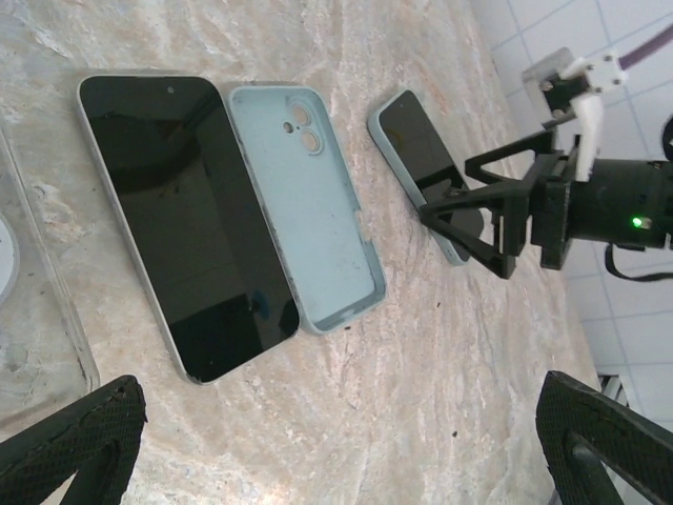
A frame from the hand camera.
1. Which side of the phone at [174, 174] would you tap to send it away from the middle of the picture, right or left?
Right.
2. Coming at the phone from the side opposite the gripper: is that from the right or left in the image?
Left.
